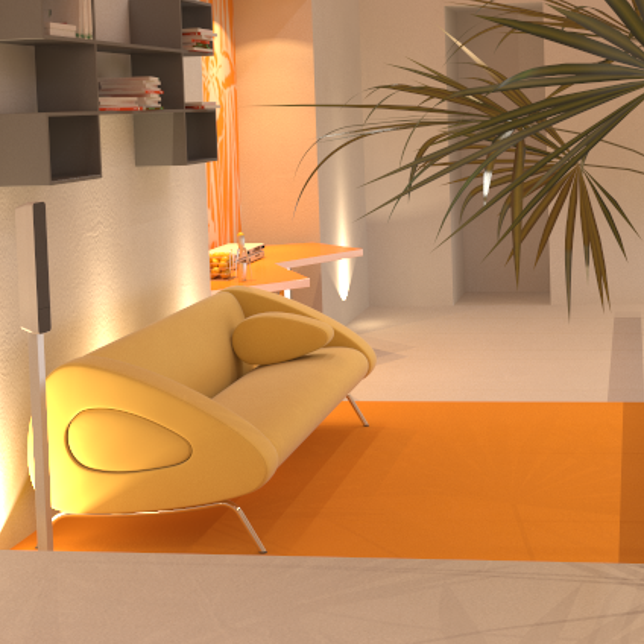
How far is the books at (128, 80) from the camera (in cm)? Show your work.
Edges: (99, 82), (158, 79)
Physical size: about 25.6 cm
Size in pixels = sqrt((158 - 99)^2 + (82 - 79)^2) = 59 px
Focal length: about 1350 px
Depth = focal length * physical size / size in pixels = 1350 * 25.6 / 59 = 585.8 cm
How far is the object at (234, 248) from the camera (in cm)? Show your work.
Edges: (211, 251), (263, 251)
Physical size: about 34.8 cm
Size in pixels = 263 - 211 = 52 px
Depth = focal length * physical size / size in pixels = 1350 * 34.8 / 52 = 903.5 cm
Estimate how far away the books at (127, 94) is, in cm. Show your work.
Edges: (99, 95), (162, 94)
Physical size: about 27.8 cm
Size in pixels = sqrt((162 - 99)^2 + (95 - 94)^2) = 63 px
Depth = focal length * physical size / size in pixels = 1350 * 27.8 / 63 = 595.7 cm
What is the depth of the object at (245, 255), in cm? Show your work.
Edges: (241, 231), (243, 279)
Physical size: about 28.3 cm
Size in pixels = sqrt((243 - 241)^2 + (279 - 231)^2) = 48 px
Depth = focal length * physical size / size in pixels = 1350 * 28.3 / 48 = 795.9 cm
